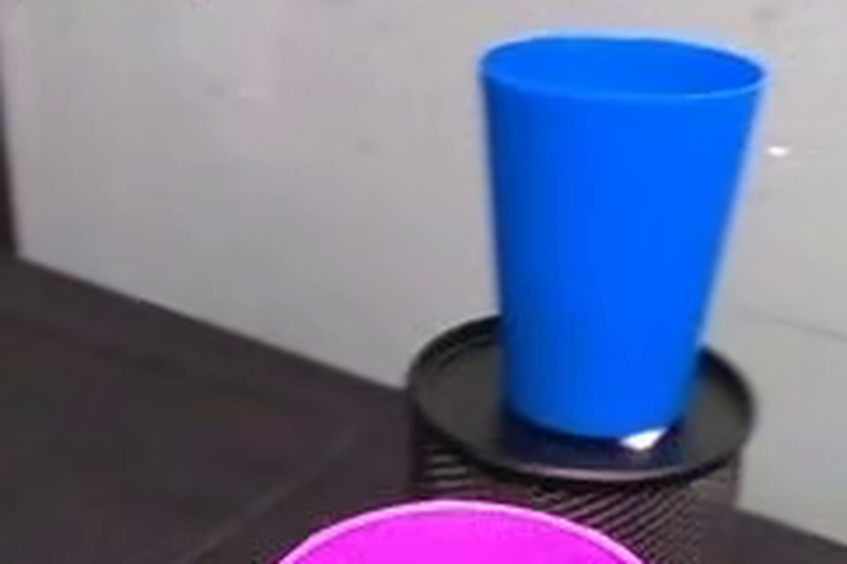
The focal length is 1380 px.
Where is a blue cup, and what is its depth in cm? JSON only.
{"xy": [617, 134], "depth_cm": 28.2}
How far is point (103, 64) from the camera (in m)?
1.009
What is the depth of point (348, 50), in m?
0.864
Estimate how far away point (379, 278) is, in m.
0.905
